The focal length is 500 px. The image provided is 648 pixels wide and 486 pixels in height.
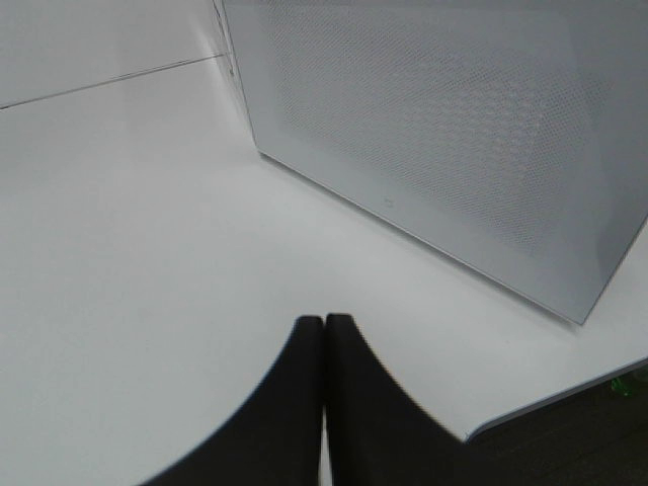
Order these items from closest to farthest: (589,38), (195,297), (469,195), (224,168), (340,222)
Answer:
(589,38), (469,195), (195,297), (340,222), (224,168)

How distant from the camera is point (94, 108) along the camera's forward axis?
0.633 m

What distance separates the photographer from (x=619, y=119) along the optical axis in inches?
9.83

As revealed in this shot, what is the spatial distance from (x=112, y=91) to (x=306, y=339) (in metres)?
0.645

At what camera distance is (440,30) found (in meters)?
0.290

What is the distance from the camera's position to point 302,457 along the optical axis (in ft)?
0.210

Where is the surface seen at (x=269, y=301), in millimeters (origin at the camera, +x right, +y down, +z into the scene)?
(-44, 68, 424)

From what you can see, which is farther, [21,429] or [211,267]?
[211,267]

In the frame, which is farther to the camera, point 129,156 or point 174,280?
point 129,156

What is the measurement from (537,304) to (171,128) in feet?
1.438

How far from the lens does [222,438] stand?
0.069 meters

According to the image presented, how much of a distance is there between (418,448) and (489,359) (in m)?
0.336

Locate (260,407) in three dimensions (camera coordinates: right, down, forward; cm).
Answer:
(-1.0, 2.9, 7.8)

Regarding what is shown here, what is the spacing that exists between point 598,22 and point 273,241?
313 millimetres

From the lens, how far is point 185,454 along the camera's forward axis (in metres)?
0.348

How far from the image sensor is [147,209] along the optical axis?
50.9cm

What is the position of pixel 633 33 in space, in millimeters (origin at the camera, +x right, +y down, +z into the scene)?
(137, -82, 221)

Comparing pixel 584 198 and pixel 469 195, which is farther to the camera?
pixel 469 195

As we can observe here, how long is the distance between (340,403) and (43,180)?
56.6 centimetres

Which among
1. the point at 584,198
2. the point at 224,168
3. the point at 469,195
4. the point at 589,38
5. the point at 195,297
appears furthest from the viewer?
the point at 224,168

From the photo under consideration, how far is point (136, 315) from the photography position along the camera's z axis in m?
0.426

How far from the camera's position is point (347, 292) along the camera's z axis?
423mm

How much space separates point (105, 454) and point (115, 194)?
0.872 feet
